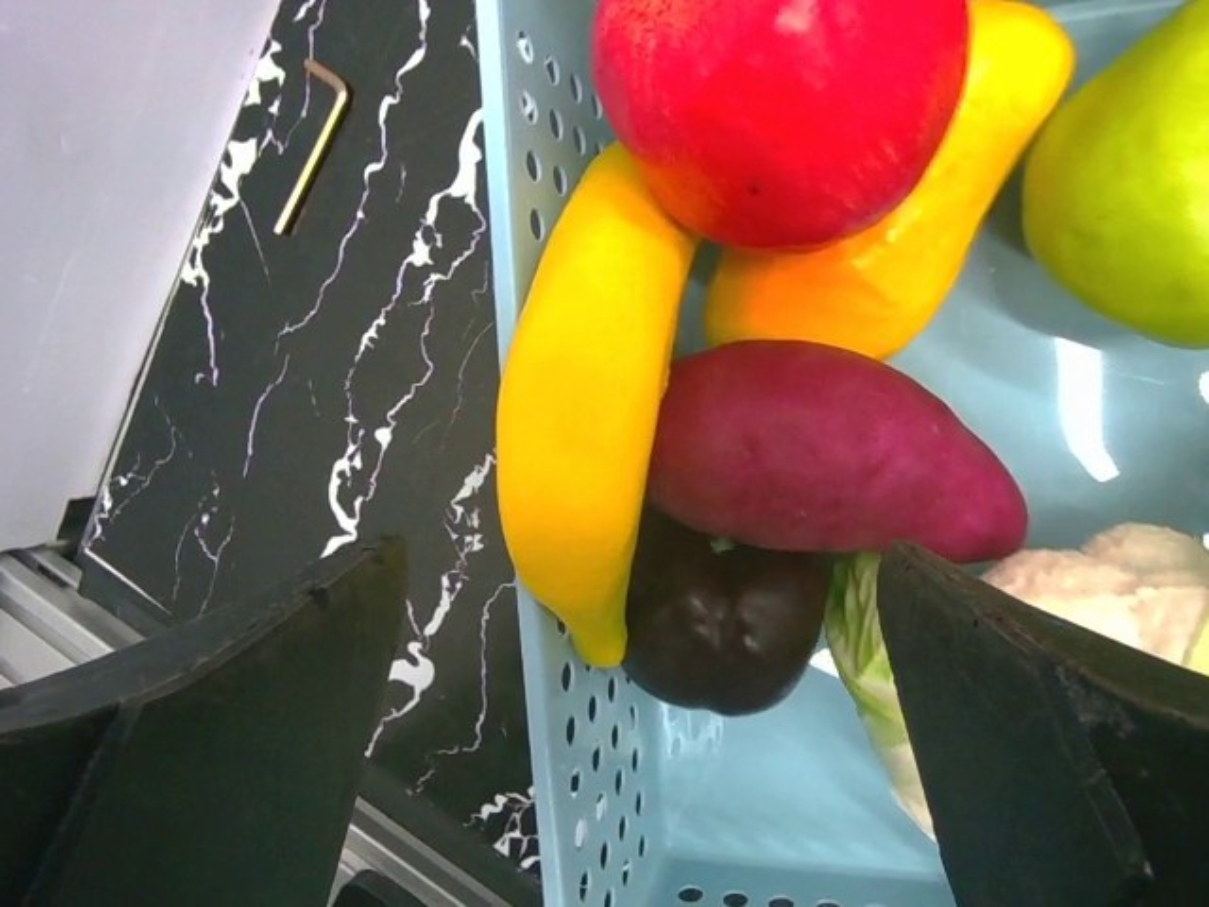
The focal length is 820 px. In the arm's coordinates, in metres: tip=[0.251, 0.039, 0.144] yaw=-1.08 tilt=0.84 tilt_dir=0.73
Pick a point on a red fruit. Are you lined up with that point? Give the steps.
Red fruit: at (771, 95)
Spot straight below the gripper: (696, 520)
Error right in the picture ≈ 0.023 m
Error up in the picture ≈ 0.084 m
Picture right, in the arm's axes = (cos(yaw), sin(yaw)) = (cos(-1.08), sin(-1.08)) = (0.471, -0.882)
Picture up, in the arm's axes = (-sin(yaw), cos(yaw)) = (0.882, 0.471)
Move = error right × picture right + error up × picture up = 0.023 × (0.471, -0.882) + 0.084 × (0.882, 0.471) = (0.085, 0.019) m
Target = tip + move = (0.251, 0.039) + (0.085, 0.019) = (0.336, 0.058) m
Length of the move = √(0.085² + 0.019²) = 0.087 m
Lined up (within 0.02 m)? 0.087 ≥ 0.02, so no
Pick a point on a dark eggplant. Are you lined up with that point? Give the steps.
Dark eggplant: at (724, 624)
Spot straight below the gripper: (696, 520)
Error right in the picture ≈ 0.005 m
Error up in the picture ≈ -0.030 m
Picture right, in the arm's axes = (cos(yaw), sin(yaw)) = (cos(-1.08), sin(-1.08)) = (0.471, -0.882)
Picture up, in the arm's axes = (-sin(yaw), cos(yaw)) = (0.882, 0.471)
Move = error right × picture right + error up × picture up = 0.005 × (0.471, -0.882) + (-0.030) × (0.882, 0.471) = (-0.024, -0.019) m
Target = tip + move = (0.251, 0.039) + (-0.024, -0.019) = (0.227, 0.020) m
Length of the move = √((-0.024)² + (-0.019)²) = 0.031 m
Lined up (within 0.02 m)? 0.031 ≥ 0.02, so no
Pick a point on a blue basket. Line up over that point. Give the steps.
Blue basket: at (544, 756)
Spot straight below the gripper: (696, 520)
Error right in the picture ≈ -0.037 m
Error up in the picture ≈ -0.061 m
Picture right, in the arm's axes = (cos(yaw), sin(yaw)) = (cos(-1.08), sin(-1.08)) = (0.471, -0.882)
Picture up, in the arm's axes = (-sin(yaw), cos(yaw)) = (0.882, 0.471)
Move = error right × picture right + error up × picture up = -0.037 × (0.471, -0.882) + (-0.061) × (0.882, 0.471) = (-0.071, 0.004) m
Target = tip + move = (0.251, 0.039) + (-0.071, 0.004) = (0.180, 0.043) m
Length of the move = √((-0.071)² + 0.004²) = 0.071 m
Lined up before the move (within 0.02 m)? 0.071 ≥ 0.02, so no
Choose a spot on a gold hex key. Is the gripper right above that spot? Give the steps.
Gold hex key: at (322, 144)
Spot straight below the gripper: (696, 520)
Error right in the picture ≈ -0.156 m
Error up in the picture ≈ 0.124 m
Picture right, in the arm's axes = (cos(yaw), sin(yaw)) = (cos(-1.08), sin(-1.08)) = (0.471, -0.882)
Picture up, in the arm's axes = (-sin(yaw), cos(yaw)) = (0.882, 0.471)
Move = error right × picture right + error up × picture up = -0.156 × (0.471, -0.882) + 0.124 × (0.882, 0.471) = (0.036, 0.196) m
Target = tip + move = (0.251, 0.039) + (0.036, 0.196) = (0.287, 0.235) m
Length of the move = √(0.036² + 0.196²) = 0.199 m
Lined up (within 0.02 m)? 0.199 ≥ 0.02, so no
